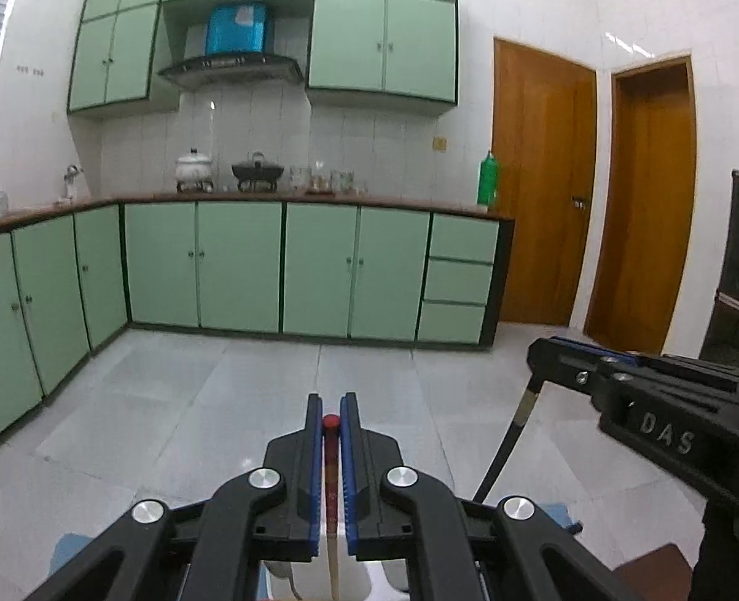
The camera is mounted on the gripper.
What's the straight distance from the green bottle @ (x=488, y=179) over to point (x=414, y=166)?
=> ~0.49 metres
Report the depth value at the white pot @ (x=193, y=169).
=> ~1.85 metres
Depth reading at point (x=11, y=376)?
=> ~0.88 metres
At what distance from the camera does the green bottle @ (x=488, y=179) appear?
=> ~1.99 metres
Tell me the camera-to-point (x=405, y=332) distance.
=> ~2.01 metres
